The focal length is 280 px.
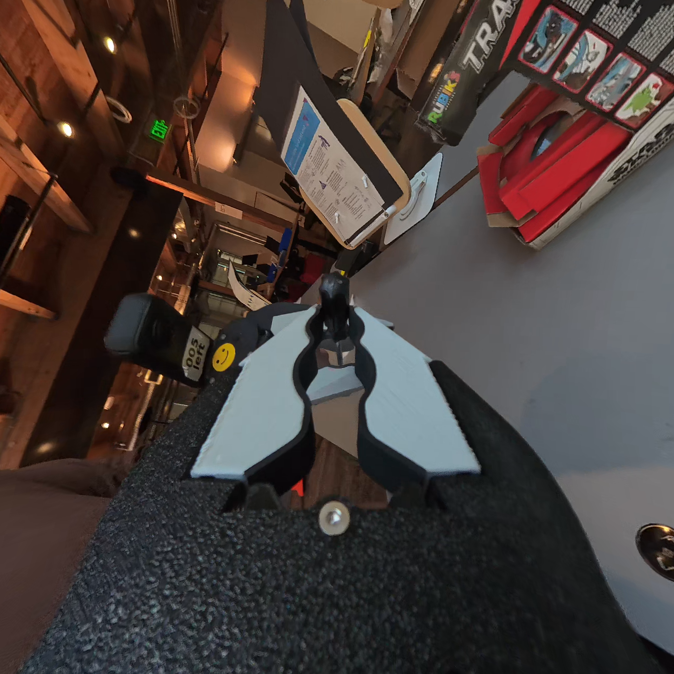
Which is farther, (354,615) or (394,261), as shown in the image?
(394,261)

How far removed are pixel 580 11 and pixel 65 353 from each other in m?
5.029

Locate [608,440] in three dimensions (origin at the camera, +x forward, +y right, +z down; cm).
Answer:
(25.5, 24.5, 9.4)

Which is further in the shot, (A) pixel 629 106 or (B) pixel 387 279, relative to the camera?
(B) pixel 387 279

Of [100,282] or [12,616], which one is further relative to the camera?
[100,282]

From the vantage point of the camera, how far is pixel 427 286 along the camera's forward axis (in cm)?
58.7

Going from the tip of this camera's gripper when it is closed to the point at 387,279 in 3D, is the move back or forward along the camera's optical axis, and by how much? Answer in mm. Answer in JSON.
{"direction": "forward", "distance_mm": 618}

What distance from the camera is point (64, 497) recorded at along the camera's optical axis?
0.927 ft

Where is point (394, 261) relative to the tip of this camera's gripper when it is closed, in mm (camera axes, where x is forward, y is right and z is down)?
(612, 156, -190)

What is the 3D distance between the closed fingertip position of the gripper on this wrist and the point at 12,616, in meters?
0.287

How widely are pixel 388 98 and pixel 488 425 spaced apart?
4.751 metres

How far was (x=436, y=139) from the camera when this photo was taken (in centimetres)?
27.5

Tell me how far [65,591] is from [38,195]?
4.589 metres

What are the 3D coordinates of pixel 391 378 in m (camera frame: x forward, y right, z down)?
(0.090, 0.017, 0.013)

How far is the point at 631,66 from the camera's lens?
21.4 centimetres

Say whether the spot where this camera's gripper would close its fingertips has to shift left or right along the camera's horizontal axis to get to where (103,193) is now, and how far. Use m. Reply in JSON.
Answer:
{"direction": "left", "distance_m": 3.313}

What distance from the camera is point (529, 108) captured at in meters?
0.362

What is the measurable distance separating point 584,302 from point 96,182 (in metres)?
5.619

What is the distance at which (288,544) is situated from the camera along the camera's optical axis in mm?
48

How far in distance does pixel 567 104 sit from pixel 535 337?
27.3 cm

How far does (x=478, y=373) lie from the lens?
40.8cm

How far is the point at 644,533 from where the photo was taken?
220 millimetres

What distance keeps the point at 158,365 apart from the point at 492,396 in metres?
0.382

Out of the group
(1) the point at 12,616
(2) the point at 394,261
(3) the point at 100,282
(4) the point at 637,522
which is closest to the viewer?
(1) the point at 12,616

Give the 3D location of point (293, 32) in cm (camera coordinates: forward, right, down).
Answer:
(52.0, -8.0, -56.0)

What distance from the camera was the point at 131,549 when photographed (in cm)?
5.1

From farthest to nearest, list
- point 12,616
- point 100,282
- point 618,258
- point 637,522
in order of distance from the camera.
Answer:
point 100,282 > point 618,258 > point 637,522 > point 12,616
